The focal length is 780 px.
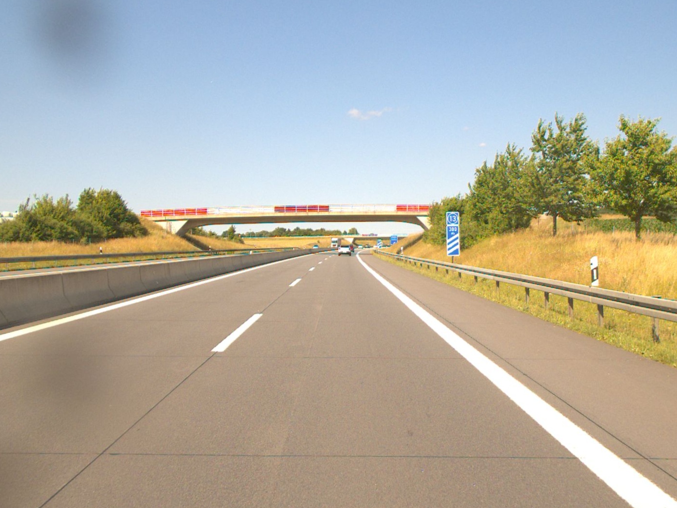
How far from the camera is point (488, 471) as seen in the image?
5201 millimetres

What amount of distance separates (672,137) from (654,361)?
28065 mm

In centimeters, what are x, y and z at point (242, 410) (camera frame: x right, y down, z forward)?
(-87, 136, 720)

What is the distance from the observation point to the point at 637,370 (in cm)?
960

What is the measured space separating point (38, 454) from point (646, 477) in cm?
422

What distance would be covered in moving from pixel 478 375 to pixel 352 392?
1.97 metres

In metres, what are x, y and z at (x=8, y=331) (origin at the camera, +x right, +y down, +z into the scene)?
(-5.65, 1.27, 13.53)

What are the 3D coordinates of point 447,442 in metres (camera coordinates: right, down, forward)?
(0.83, 1.37, 5.99)

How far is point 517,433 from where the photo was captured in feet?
20.9

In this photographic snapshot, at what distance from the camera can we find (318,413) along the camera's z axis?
717cm

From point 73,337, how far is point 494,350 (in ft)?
21.9

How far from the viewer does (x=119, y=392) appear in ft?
26.7

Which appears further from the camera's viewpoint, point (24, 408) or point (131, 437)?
point (24, 408)

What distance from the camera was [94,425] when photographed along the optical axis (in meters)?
6.60

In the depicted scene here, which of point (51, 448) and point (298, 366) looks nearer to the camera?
point (51, 448)

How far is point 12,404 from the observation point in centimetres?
751

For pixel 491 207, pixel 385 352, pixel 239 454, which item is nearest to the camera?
pixel 239 454

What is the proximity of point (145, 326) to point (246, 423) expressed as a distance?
26.8 feet

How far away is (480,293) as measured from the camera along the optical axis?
24.6 meters

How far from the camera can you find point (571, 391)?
8.19 m

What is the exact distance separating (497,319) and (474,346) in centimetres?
468

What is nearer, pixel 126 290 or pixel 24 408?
pixel 24 408

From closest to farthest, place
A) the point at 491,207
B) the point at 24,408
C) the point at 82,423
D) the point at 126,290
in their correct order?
the point at 82,423
the point at 24,408
the point at 126,290
the point at 491,207
